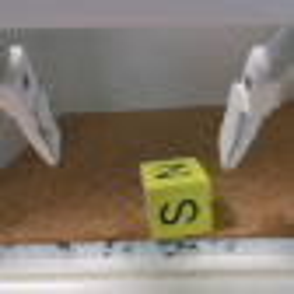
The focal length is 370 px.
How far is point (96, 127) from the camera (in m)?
0.43
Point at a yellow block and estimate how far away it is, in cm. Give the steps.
Pixel: (176, 190)
Opposite edges: (148, 201), (207, 194)
Span in the image = sqrt((207 - 148)**2 + (201 - 194)**2) = 59 px
True span ~ 3.2 cm
Distance = focal length * true span / span in the image = 370 * 3.2 / 59 = 20.1 cm
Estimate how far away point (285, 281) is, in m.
0.19
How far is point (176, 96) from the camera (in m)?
0.49
